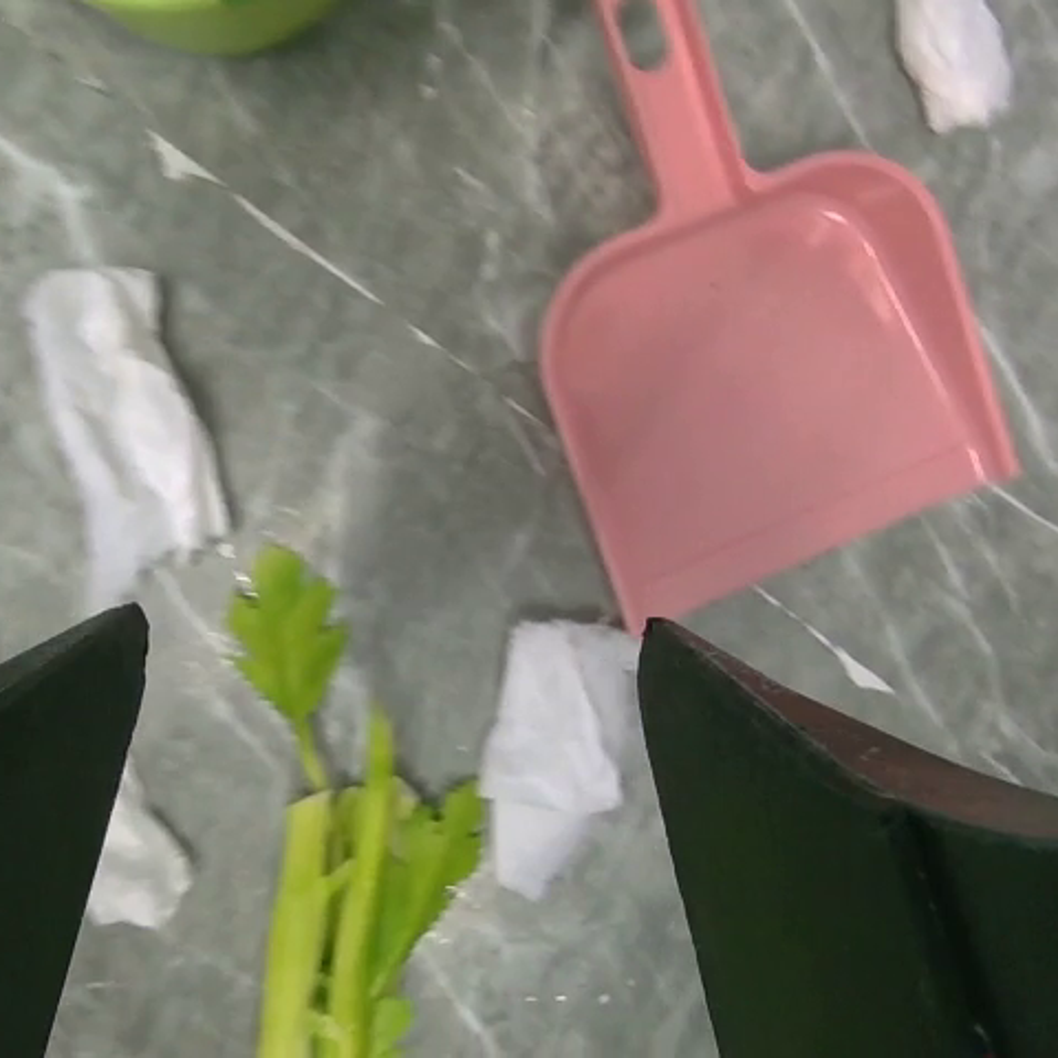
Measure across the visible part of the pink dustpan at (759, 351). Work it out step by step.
Real size: about 16.9 cm
Edges: (663, 62), (826, 549)
Size in pixels = sqrt((826 - 663)^2 + (549 - 62)^2) = 514 px
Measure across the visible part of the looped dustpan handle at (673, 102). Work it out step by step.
Real size: about 2.7 cm
Edges: (630, 116), (718, 88)
Size in pixels = sqrt((718 - 630)^2 + (116 - 88)^2) = 92 px
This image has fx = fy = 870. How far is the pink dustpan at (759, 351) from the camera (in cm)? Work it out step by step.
Distance = focal length * real size / size in pixels = 870 * 16.9 / 514 = 28.6 cm
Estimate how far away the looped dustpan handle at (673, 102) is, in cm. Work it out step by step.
Distance = focal length * real size / size in pixels = 870 * 2.7 / 92 = 25.5 cm
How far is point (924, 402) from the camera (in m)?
0.299
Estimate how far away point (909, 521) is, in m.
0.302
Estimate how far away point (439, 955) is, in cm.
30.6
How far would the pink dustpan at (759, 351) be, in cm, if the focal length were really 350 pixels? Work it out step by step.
Distance = focal length * real size / size in pixels = 350 * 16.9 / 514 = 11.5 cm
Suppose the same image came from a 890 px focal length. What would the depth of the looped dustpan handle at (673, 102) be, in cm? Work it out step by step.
Distance = focal length * real size / size in pixels = 890 * 2.7 / 92 = 26.1 cm
